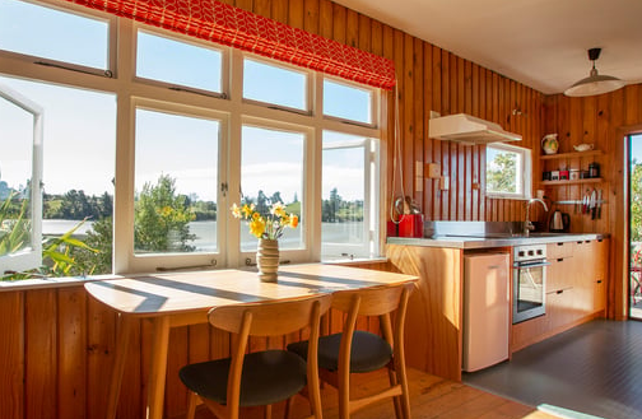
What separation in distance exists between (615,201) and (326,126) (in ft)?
12.3

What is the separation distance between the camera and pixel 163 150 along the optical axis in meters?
2.32

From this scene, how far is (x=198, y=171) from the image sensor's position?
2439mm

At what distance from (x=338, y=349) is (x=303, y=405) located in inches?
24.9

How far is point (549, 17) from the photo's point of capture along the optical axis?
10.7 ft

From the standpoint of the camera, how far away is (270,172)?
278 cm

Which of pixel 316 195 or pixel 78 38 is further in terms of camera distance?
pixel 316 195

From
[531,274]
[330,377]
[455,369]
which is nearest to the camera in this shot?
[330,377]

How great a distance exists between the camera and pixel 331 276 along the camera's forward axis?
88.4 inches

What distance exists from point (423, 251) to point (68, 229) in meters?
2.22

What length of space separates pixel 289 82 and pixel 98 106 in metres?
1.24

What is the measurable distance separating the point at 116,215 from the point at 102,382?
809 mm

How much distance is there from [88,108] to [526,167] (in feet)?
15.4

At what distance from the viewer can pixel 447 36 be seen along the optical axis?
3579 millimetres

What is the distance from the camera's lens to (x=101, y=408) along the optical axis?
6.58 feet

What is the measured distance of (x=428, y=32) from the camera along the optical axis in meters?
3.50

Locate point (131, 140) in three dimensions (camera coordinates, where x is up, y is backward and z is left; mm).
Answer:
(361, -2178, 992)

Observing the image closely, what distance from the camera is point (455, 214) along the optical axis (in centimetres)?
403

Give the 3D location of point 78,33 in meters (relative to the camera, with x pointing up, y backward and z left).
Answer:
(0.87, -2.03, 1.20)

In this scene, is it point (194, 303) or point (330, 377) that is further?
point (330, 377)

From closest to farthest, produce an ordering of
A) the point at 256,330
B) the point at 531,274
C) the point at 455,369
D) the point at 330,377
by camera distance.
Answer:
the point at 256,330 → the point at 330,377 → the point at 455,369 → the point at 531,274

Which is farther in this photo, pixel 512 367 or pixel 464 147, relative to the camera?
pixel 464 147

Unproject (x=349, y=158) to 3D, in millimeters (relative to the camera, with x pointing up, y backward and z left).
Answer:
(392, -3263, -216)
